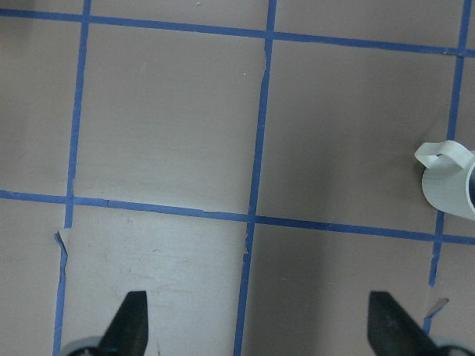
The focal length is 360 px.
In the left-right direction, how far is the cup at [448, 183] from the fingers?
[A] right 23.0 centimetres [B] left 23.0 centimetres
A
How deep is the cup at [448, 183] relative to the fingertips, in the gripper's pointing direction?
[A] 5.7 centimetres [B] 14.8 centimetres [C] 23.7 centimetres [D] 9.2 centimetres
C
